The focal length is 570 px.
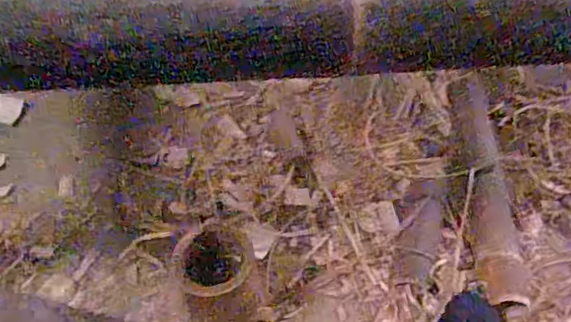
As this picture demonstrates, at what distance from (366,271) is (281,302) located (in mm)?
112

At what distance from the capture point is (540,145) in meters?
0.844

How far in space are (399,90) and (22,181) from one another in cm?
57.7

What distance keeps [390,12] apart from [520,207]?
0.364 metres

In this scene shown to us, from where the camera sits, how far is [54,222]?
2.411 feet

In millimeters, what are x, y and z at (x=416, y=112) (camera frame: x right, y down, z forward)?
(204, -75, 892)

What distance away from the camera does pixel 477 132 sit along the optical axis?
80.2cm

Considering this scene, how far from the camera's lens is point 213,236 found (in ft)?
2.191

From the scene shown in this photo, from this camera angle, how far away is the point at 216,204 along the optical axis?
2.476ft

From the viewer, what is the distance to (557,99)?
3.072 feet

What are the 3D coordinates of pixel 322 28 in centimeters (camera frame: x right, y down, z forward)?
(5.9, -21.0, 90.8)

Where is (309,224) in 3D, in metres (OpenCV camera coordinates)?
(0.031, 0.082, 0.741)

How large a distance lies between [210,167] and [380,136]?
259mm

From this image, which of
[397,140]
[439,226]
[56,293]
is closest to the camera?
[56,293]

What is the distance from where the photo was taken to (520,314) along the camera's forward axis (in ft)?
2.187

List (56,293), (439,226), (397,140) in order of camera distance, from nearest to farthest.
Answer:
(56,293) < (439,226) < (397,140)

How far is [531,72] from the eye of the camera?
939 mm

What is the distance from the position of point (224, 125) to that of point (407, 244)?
317 mm

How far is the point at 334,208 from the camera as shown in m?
0.759

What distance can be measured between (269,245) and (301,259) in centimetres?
4.2

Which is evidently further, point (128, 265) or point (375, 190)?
point (375, 190)

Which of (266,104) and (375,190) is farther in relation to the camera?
(266,104)

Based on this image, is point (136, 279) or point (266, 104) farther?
point (266, 104)
